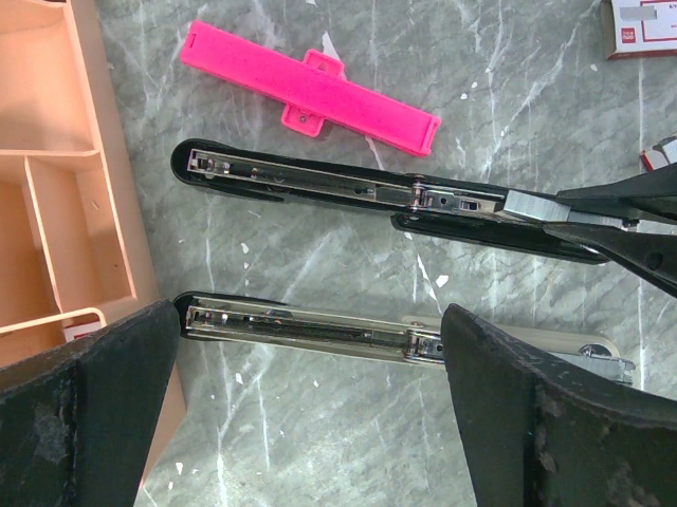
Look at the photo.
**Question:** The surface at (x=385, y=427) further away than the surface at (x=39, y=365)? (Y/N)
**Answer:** Y

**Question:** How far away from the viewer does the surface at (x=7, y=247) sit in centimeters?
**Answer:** approximately 23.5 cm

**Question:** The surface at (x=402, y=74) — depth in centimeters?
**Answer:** approximately 29.7 cm

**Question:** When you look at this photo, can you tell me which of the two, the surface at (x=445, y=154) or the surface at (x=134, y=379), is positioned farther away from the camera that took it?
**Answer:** the surface at (x=445, y=154)

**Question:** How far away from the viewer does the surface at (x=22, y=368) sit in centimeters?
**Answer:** approximately 8.7 cm

